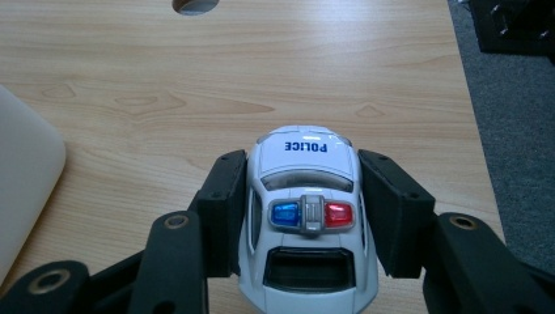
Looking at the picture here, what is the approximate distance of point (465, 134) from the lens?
0.673 feet

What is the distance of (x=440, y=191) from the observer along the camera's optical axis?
18.6 centimetres

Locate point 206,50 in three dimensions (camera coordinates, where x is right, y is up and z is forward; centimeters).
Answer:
(-6.4, 9.7, 25.8)

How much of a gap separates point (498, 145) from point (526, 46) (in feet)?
1.537

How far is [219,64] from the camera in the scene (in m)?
0.249

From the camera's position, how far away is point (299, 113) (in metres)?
0.221

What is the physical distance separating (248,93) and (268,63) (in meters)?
0.037

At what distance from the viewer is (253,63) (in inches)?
9.75

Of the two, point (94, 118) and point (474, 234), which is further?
point (94, 118)

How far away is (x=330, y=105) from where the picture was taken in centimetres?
22.3

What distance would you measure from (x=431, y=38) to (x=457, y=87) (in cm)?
5.7

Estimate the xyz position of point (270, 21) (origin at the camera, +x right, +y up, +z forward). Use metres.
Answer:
(-0.006, 0.130, 0.273)

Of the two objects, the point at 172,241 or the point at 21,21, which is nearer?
the point at 172,241

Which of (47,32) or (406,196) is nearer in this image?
(406,196)

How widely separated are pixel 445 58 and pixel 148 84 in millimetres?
254

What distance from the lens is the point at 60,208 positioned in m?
0.194

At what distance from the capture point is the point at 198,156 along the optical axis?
0.680ft

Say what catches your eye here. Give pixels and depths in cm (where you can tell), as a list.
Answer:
- small white toy police car (305, 221)
- bin (25, 190): 17.1 cm
